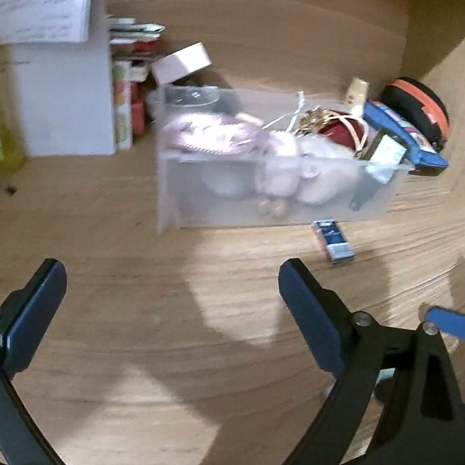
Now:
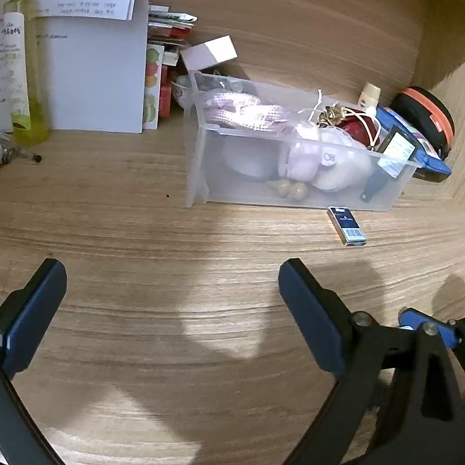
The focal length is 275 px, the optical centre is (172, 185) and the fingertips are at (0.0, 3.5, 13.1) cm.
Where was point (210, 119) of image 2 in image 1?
[171, 144]
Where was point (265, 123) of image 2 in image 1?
[230, 145]
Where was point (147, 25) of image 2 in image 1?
[108, 43]
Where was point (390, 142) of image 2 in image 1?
[378, 146]
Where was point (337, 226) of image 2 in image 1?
[322, 242]
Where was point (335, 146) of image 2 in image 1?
[316, 159]
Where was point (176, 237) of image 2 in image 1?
[146, 270]
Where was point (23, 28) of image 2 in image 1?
out of view
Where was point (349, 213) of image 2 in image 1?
[335, 227]
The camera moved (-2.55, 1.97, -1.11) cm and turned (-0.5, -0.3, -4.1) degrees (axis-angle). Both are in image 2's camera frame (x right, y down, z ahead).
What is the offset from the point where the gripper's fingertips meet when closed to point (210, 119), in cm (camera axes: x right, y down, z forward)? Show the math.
In image 1: (171, 144)
Lens distortion: small
Without the rotation = (171, 144) rotated by (0.5, 0.3, 4.1) degrees = (175, 142)
Disparity in x = 175 − 210 = -35 px
Pixels from centre = 175 − 172 = 3 px
Depth = (focal length × move right − pixels from centre × move ahead) / disparity = (275 × (-2.55) − 3 × (-1.11)) / (-35) = (-701.25 − (-3.33)) / (-35) = -697.92 / (-35) = 19.9 cm
Right of the camera = (x − centre x) × depth / focal length = (210 − 172) × 19.9 / 275 = 2.7 cm
Down from the camera = (y − centre y) × depth / focal length = (119 − 185) × 19.9 / 275 = -4.8 cm
From the fingertips = (right, down, depth) − fingertips = (2.7, -4.8, 19.9) − (0.0, 3.5, 13.1) = (2.7, -8.3, 6.8) cm
Would closing now pinch that exact spot? no
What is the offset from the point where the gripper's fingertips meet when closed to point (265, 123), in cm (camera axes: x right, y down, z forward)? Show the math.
In image 1: (230, 145)
Lens distortion: too large to triangulate
Depth ≈ 18.8 cm
Right of the camera ≈ 6.8 cm
Down from the camera ≈ -4.5 cm
From the fingertips = (right, down, depth) − fingertips = (6.8, -4.5, 18.8) − (0.0, 3.5, 13.1) = (6.8, -8.0, 5.7) cm
Would closing now pinch that exact spot? no
